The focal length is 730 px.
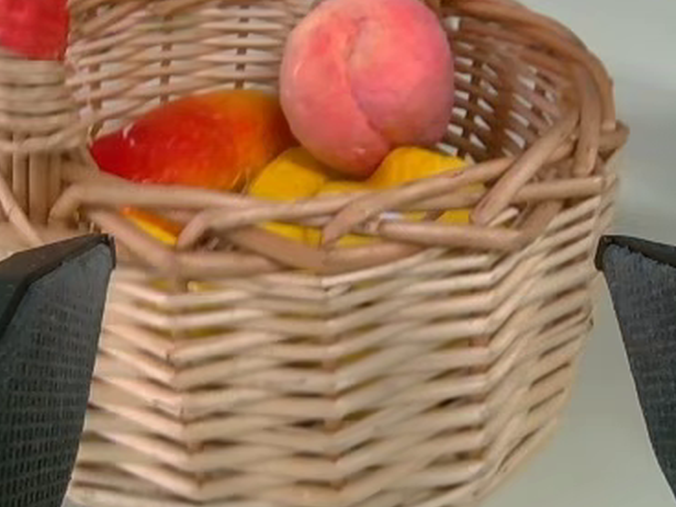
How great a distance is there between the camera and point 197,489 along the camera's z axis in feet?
0.552

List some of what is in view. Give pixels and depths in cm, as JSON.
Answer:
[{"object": "peach", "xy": [364, 78], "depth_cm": 24.4}]

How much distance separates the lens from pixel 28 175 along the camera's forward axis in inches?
5.48

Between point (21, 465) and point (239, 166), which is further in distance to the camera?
point (239, 166)

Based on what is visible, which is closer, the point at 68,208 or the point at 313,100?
the point at 68,208

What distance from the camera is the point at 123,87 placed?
0.919 ft

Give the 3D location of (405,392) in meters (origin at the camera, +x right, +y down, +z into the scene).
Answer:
(0.015, 0.030, 0.163)

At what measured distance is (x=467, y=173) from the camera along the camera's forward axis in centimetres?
14.8

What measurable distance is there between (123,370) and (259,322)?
0.034 metres

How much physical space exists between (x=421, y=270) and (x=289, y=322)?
0.092ft

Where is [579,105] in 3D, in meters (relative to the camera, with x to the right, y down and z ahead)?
(0.061, -0.038, 0.187)

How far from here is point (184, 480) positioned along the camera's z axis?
0.168 meters

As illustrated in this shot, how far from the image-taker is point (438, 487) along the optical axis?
189 millimetres

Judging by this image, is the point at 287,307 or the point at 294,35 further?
the point at 294,35

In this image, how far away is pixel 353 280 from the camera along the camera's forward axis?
0.466 ft

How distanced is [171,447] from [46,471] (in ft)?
0.294

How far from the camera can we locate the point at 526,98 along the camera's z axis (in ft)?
0.824
